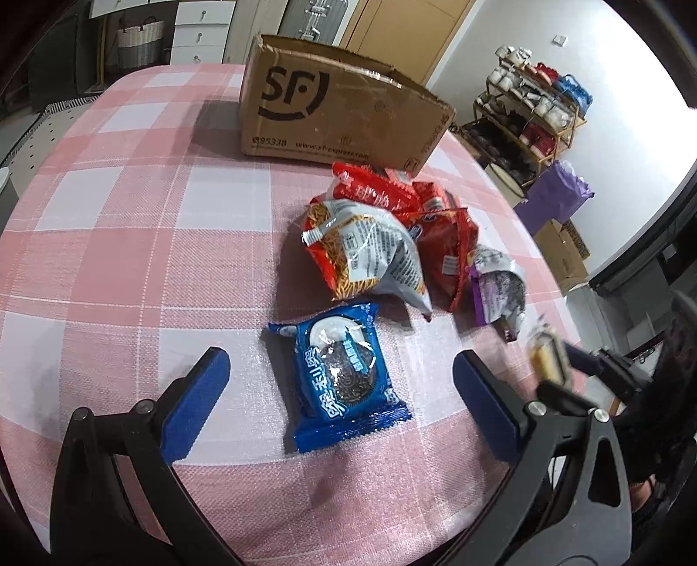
Depth estimate for pixel x=165, y=247, please. Reply in plain English.

Measured from the camera, pixel x=165, y=247 is 165 millimetres away.

If I'm looking through this camera, how far away is pixel x=393, y=396? Reply in plain English.

From where the picture was taken, pixel x=393, y=396 is about 142 millimetres away.

Tell me the distance between pixel x=275, y=55 and pixel x=400, y=494. Reply in plain English.

The straight-line distance between pixel x=275, y=55 and pixel x=400, y=494 is 345 millimetres.

Along the viewing direction, how far away is pixel x=468, y=150? Reply in plain English.

Pixel x=468, y=150 is at a depth of 1525 millimetres.

Straight-line distance, pixel x=165, y=247 to pixel x=393, y=396? Reply in plain English.

The segment joining pixel x=165, y=247 and pixel x=393, y=396 has a length of 183 millimetres.

